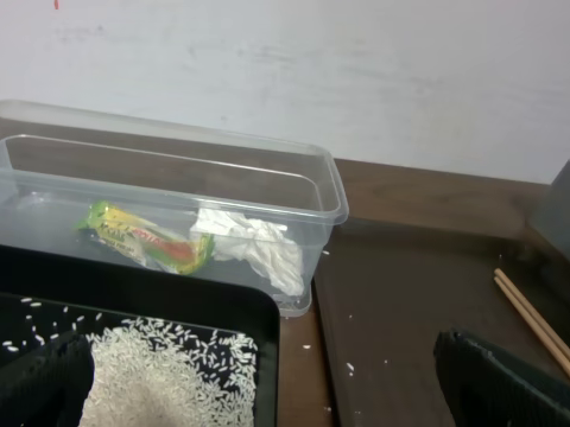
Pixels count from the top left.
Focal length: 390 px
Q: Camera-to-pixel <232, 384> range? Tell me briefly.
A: In this image, the depth of pixel <232, 384> is roughly 26.2 centimeters.
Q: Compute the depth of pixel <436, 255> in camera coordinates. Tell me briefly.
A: Pixel <436, 255> has a depth from the camera of 45.3 centimeters.
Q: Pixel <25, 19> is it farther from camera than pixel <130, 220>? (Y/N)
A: Y.
